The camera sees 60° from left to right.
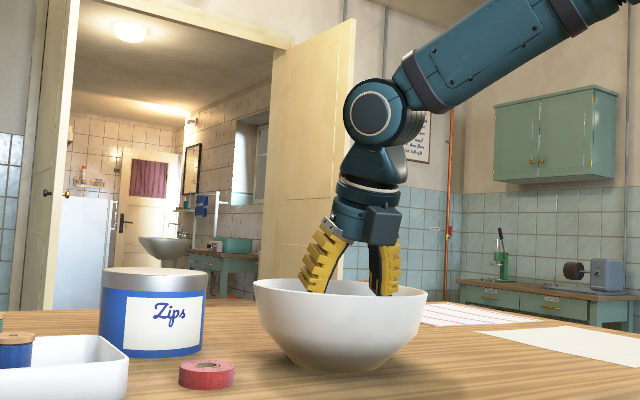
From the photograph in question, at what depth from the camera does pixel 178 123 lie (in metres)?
7.009

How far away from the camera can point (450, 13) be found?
397.3 centimetres

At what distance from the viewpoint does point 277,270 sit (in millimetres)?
3258

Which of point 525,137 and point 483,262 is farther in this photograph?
point 483,262

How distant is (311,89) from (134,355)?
2.636 m

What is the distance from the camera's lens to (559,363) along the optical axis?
0.699 m

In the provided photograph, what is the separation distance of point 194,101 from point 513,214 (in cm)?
344.4

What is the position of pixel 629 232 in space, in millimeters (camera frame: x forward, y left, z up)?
(3244, -1813, -190)

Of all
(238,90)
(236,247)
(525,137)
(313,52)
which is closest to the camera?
(313,52)

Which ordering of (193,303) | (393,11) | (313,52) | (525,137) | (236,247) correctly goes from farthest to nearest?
(236,247), (393,11), (525,137), (313,52), (193,303)

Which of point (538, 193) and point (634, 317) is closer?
point (634, 317)

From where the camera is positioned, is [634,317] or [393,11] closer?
[634,317]

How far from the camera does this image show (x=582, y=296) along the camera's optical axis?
3011 mm

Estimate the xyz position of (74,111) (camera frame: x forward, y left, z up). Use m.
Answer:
(6.629, 2.938, 1.059)

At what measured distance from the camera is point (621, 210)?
3294mm

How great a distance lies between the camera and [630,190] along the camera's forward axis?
3.260m

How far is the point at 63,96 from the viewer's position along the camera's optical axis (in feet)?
6.818

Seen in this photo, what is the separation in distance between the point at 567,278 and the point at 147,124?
550.6 cm

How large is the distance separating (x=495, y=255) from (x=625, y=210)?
824 mm

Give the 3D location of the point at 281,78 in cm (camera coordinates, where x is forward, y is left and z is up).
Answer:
(346.5, 24.1, 76.0)

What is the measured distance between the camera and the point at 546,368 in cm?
66.4

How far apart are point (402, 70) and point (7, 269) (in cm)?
260.8

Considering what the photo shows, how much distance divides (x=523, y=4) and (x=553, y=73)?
3.641 m
